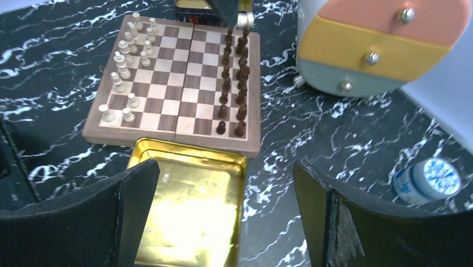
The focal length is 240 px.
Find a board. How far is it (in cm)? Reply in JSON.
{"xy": [174, 85], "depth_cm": 44.0}
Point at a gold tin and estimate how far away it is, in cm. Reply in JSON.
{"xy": [191, 233], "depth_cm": 35.6}
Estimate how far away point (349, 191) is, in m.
0.092
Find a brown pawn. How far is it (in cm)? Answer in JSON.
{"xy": [221, 128], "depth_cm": 39.7}
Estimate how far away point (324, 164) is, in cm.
44.2
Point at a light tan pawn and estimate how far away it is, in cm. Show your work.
Location: (133, 49)
Edges: (127, 32), (134, 53)
Span in the image = √((134 - 127)² + (53 - 32)²) = 22 px
True span ≈ 4.2 cm
Distance = focal length × true span / span in the image = 240 × 4.2 / 22 = 45.8 cm
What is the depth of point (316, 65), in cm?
42.8
